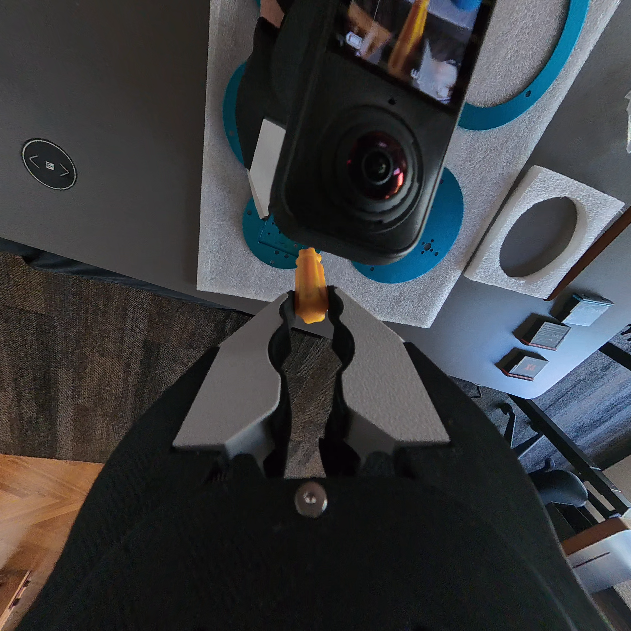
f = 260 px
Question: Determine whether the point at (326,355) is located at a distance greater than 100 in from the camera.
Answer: no

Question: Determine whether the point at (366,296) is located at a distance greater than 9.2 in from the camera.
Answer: yes

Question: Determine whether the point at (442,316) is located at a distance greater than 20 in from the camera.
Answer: no

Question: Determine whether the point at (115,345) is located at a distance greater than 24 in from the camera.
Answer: yes

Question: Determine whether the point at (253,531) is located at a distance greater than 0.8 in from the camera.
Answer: yes

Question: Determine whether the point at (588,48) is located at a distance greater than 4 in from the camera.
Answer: yes

